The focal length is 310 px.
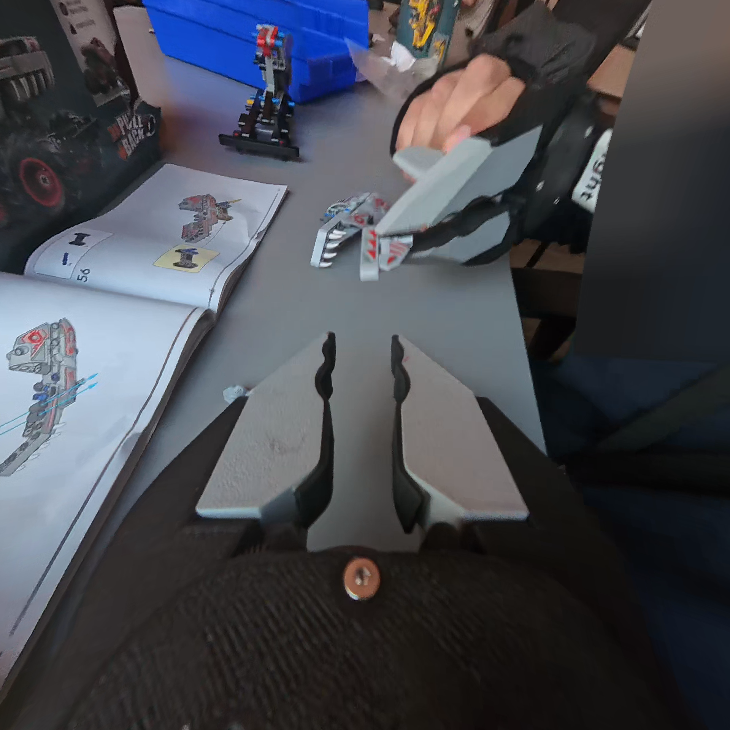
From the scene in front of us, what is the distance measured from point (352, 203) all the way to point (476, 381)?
0.202m

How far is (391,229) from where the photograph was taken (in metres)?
0.142

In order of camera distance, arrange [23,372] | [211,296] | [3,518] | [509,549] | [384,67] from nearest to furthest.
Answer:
[509,549] < [3,518] < [23,372] < [211,296] < [384,67]

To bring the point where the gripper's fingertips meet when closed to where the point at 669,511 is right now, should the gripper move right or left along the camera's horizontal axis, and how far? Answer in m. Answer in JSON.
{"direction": "right", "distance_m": 0.166}

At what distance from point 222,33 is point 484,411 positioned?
25.52 inches

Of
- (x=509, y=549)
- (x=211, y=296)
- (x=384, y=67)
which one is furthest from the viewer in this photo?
(x=384, y=67)

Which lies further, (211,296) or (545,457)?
(211,296)

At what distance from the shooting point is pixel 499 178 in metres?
0.159

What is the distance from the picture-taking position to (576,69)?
31.59 inches

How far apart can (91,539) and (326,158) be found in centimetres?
42.4

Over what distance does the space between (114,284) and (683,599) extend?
370 mm

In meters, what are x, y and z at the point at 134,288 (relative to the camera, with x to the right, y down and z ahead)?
(-0.157, -0.052, 0.209)

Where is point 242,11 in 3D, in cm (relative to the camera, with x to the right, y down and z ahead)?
(-16.4, -47.2, 40.9)

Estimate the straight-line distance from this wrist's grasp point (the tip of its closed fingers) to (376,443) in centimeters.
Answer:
7.0

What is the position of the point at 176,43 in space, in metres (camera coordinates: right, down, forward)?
(-0.294, -0.503, 0.478)

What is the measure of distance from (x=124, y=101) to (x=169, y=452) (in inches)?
12.18

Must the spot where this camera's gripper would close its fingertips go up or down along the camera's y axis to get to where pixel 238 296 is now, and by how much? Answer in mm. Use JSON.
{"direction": "up", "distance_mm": 37}

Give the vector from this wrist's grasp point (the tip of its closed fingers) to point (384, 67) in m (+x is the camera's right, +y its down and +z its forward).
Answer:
(0.035, -0.518, 0.396)

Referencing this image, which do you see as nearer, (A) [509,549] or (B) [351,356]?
(A) [509,549]

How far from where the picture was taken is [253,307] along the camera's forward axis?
228 mm

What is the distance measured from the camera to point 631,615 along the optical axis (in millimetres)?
49

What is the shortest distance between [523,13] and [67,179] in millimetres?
1215

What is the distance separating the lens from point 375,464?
0.176 meters

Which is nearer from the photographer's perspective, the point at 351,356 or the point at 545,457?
the point at 545,457

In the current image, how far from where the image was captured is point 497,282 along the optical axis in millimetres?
295

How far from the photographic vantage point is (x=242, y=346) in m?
0.207

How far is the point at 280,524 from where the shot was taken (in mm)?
66
